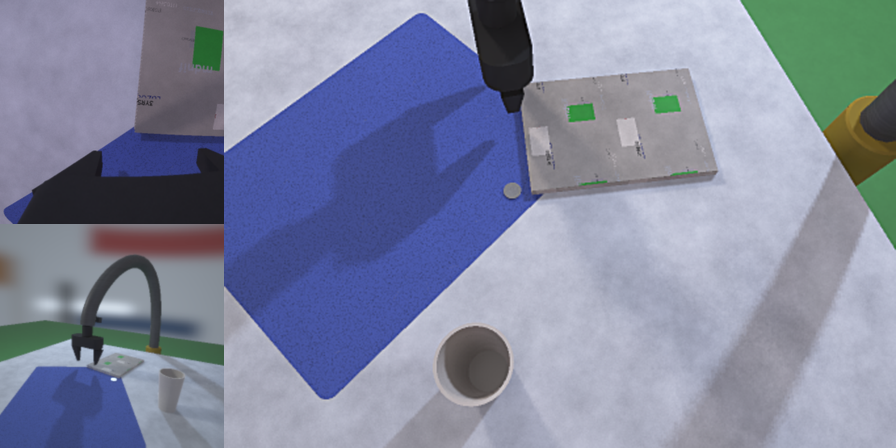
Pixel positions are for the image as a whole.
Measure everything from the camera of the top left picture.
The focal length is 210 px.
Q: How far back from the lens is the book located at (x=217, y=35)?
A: 154 millimetres.
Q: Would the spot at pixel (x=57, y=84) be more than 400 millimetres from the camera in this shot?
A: Nope.
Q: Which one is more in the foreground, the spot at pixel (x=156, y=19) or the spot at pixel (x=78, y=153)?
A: The spot at pixel (x=156, y=19).
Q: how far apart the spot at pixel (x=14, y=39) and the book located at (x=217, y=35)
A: 177 millimetres.
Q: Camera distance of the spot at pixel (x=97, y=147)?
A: 194 millimetres.
